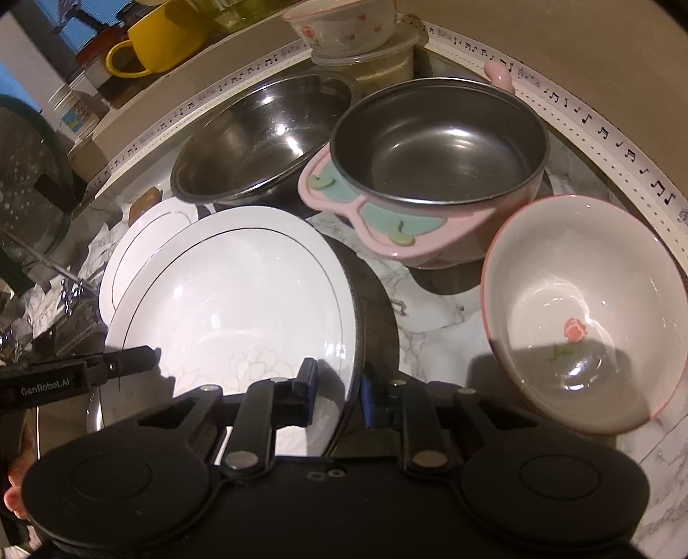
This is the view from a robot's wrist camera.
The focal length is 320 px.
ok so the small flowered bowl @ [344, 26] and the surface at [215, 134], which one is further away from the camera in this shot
The surface at [215, 134] is further away.
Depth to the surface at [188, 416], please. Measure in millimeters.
It's about 69 mm away.
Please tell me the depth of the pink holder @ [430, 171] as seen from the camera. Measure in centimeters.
19.1 cm, roughly.
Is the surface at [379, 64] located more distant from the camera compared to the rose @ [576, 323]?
yes
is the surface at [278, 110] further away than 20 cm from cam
yes
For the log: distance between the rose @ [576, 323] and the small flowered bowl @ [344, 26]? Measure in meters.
Straight line: 0.277 m.
